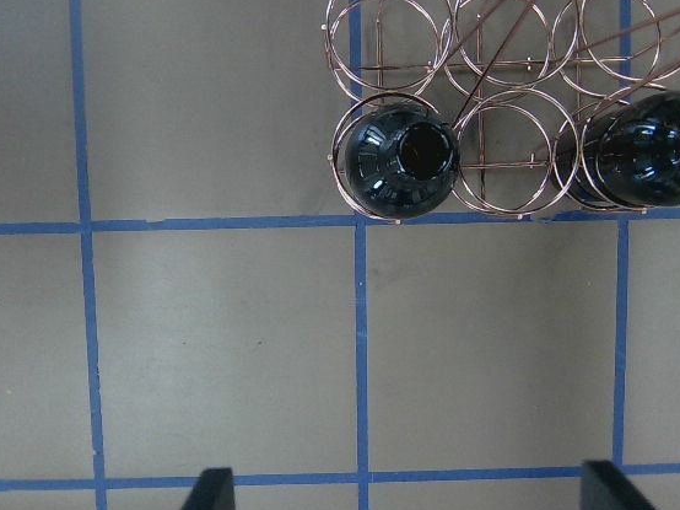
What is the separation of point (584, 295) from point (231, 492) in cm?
44.4

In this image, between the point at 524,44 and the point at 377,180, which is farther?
the point at 524,44

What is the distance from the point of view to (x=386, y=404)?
0.52 m

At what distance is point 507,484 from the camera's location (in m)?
0.52

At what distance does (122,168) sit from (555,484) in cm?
49.3

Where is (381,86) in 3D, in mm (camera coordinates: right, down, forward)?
(36, -148, 500)

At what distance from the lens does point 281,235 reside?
1.685 ft

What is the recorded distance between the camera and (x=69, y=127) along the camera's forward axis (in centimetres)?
51.2

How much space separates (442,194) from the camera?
1.120 ft

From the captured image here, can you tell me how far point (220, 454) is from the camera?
0.53 metres

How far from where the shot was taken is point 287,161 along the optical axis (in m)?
0.51

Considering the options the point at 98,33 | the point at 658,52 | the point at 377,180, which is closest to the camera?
the point at 377,180

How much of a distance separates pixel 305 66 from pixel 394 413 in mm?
323

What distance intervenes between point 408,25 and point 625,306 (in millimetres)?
320

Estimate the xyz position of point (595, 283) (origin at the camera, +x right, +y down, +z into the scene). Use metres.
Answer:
(0.234, 0.026, 0.508)

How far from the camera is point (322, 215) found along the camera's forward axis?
0.51 meters

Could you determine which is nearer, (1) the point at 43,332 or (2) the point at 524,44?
(2) the point at 524,44

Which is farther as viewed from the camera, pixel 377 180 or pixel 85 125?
pixel 85 125

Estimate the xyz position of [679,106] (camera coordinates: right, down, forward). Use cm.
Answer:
(20.5, -9.0, 33.3)

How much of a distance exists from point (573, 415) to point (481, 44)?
0.35 meters

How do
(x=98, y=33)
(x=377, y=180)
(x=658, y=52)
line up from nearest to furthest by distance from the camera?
(x=377, y=180), (x=658, y=52), (x=98, y=33)

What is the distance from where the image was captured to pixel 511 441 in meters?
0.52

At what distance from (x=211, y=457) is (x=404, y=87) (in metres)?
0.38
